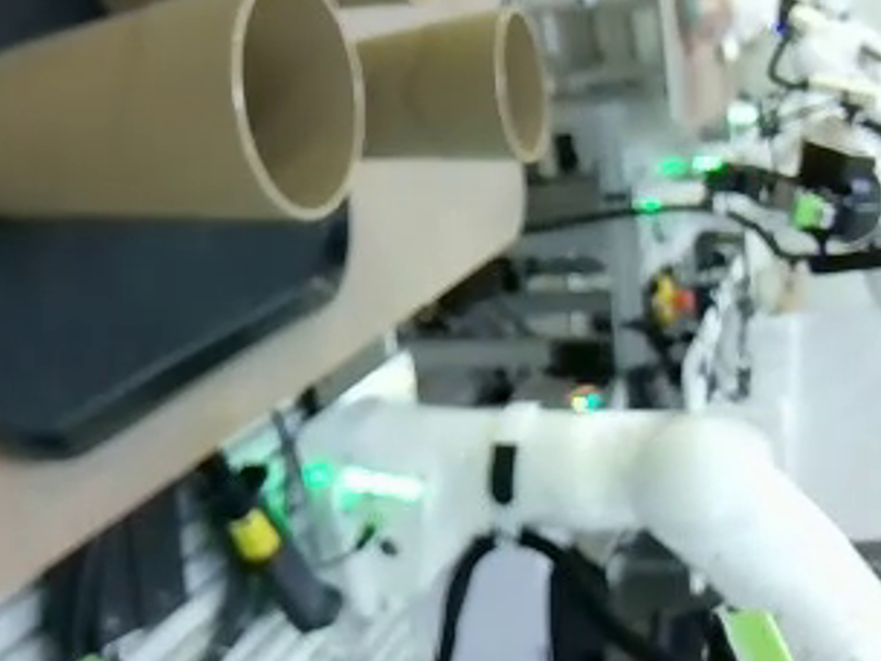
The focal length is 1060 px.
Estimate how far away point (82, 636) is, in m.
0.662
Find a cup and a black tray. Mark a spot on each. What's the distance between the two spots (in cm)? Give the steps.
Cup: at (207, 102), depth ≈ 32.1 cm
Black tray: at (79, 320), depth ≈ 48.4 cm
Difference across the image ≈ 11.0 cm
Depth difference = 48.4 - 32.1 = 16.3 cm
Distance = sqrt(difference across the image^2 + depth difference^2) = sqrt(11.0^2 + 16.3^2) = 19.7 cm
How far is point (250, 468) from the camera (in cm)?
80.7
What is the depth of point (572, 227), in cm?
228.5
